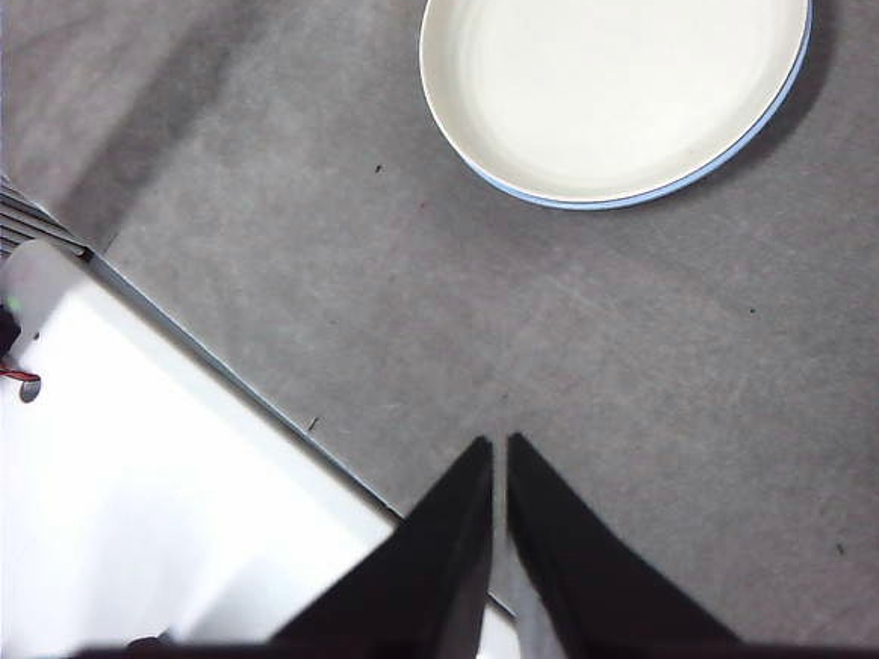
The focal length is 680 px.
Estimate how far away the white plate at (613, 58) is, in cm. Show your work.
Actual span ≈ 19.6 cm
Opposite edges: (419, 71), (798, 71)
Span in pixels = 798 - 419 = 379 px
Distance = focal length · actual span / span in pixels = 680 · 19.6 / 379 = 35.2 cm
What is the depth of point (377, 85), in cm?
44.0
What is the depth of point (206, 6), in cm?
51.7
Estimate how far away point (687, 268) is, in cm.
33.7
